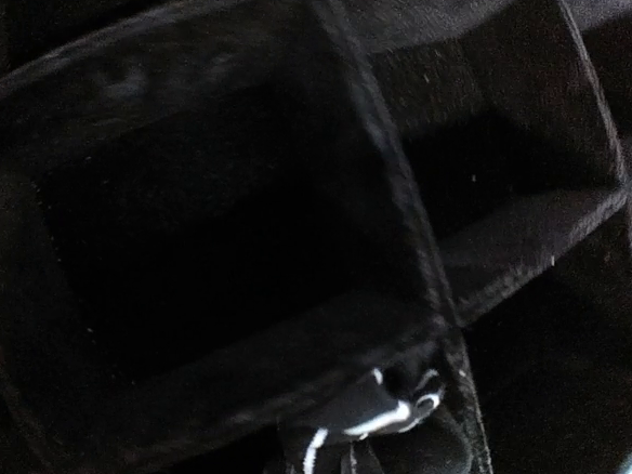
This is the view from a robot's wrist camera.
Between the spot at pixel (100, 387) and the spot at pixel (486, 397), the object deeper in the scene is the spot at pixel (486, 397).
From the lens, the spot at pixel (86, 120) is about 7.6 cm away.
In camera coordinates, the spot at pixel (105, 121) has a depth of 8.2 cm.
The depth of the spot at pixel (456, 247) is 11.3 cm.
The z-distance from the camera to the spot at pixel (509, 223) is 11.3 cm.
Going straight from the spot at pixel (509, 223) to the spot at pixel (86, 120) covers 12.8 cm.
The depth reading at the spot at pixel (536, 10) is 9.2 cm.
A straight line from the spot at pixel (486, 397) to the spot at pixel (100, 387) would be 14.8 cm long.
